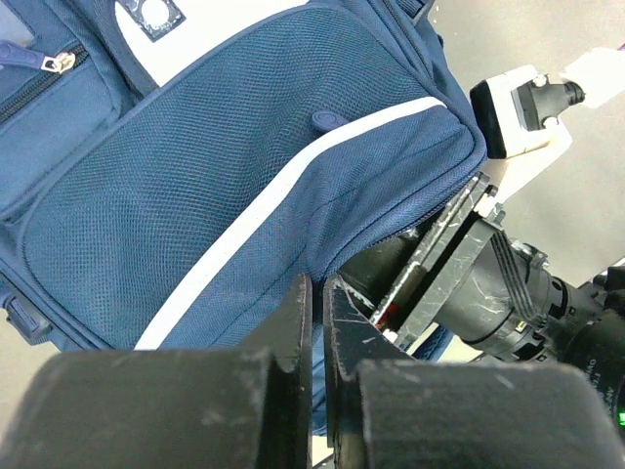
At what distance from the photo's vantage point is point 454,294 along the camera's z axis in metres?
0.184

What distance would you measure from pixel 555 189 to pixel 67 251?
0.407m

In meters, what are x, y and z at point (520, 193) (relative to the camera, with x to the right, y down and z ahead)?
(0.195, -0.039, 0.363)

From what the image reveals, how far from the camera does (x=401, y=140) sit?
0.550 feet

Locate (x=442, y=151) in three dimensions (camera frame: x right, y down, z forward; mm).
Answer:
(52, -35, 159)

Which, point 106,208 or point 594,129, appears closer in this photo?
point 106,208

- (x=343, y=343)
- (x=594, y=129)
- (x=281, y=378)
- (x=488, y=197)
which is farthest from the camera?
(x=594, y=129)

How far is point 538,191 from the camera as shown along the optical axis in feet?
1.199

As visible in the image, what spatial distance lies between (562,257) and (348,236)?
0.326 metres

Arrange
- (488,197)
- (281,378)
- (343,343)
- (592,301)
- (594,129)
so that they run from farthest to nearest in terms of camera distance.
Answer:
(594,129) > (592,301) > (488,197) > (343,343) > (281,378)

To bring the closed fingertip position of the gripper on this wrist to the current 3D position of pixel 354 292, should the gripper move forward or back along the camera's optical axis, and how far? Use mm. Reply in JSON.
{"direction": "forward", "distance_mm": 33}

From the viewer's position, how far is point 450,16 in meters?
0.344

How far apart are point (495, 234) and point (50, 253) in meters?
0.238

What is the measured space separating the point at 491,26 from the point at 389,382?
0.408 metres

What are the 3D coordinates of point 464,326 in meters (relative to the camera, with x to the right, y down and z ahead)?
(0.075, 0.047, 0.194)

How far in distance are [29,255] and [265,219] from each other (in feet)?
0.486

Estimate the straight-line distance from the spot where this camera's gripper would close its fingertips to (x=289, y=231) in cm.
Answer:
3.6

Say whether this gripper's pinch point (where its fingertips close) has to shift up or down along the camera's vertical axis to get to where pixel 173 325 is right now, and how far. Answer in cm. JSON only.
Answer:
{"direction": "down", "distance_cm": 2.4}

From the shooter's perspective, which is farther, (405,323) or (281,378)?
(405,323)

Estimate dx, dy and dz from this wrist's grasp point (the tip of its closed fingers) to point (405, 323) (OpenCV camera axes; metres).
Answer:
(0.040, 0.022, 0.028)

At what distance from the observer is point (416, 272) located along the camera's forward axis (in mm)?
176

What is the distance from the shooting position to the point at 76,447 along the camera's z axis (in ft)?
0.098

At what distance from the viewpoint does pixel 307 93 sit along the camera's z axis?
20.3 centimetres

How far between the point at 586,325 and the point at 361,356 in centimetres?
16.1

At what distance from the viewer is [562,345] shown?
18.4 centimetres

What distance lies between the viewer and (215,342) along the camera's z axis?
0.174 m

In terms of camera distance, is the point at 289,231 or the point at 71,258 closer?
the point at 289,231
